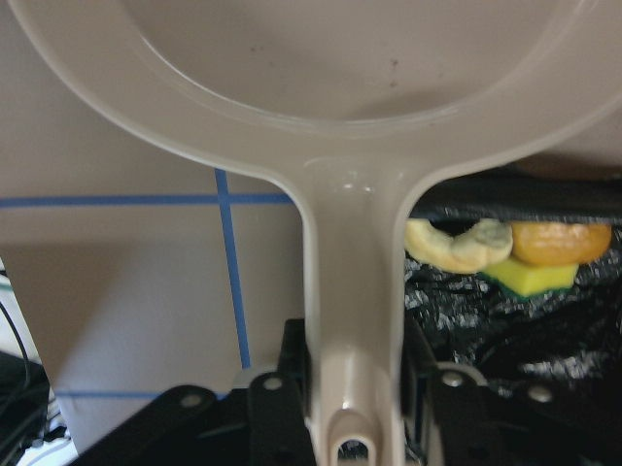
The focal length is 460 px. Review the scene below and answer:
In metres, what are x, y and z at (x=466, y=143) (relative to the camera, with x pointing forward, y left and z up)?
(0.161, -0.053, 0.032)

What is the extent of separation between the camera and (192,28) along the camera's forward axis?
0.584ft

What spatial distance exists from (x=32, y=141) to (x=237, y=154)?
0.362 metres

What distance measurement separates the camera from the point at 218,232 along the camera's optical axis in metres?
0.455

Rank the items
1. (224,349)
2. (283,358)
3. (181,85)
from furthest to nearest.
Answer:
(224,349) > (181,85) > (283,358)

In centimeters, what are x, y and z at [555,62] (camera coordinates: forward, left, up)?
(17.8, -9.3, 6.6)

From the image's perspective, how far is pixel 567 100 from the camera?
0.155 metres

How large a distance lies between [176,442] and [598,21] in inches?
7.72

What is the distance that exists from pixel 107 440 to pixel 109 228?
40.8cm

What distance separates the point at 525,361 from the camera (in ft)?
1.486

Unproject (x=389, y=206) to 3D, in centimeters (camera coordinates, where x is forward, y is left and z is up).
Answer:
(14.0, -2.2, 0.8)

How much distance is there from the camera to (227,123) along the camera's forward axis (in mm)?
174

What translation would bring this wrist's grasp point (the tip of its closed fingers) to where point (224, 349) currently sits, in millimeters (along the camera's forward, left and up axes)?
(371, 122, -99)

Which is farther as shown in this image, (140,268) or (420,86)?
(140,268)

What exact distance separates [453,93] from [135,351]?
0.484m

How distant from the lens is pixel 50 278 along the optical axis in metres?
0.489

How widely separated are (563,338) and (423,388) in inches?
15.24

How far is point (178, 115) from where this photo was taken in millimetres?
162

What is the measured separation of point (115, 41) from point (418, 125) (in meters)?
0.120

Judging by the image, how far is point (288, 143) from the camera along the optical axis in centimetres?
16.8

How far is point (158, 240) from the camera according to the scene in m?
0.463

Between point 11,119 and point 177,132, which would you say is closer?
point 177,132

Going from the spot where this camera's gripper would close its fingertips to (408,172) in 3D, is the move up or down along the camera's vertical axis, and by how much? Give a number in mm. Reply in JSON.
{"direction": "up", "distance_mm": 57}

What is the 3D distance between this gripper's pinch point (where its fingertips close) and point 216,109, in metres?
0.105

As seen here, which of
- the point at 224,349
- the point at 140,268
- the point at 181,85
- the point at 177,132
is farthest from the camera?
the point at 224,349

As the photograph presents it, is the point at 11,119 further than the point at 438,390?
Yes

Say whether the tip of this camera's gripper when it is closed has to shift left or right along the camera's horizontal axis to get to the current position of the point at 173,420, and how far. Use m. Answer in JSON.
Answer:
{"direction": "left", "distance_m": 0.042}
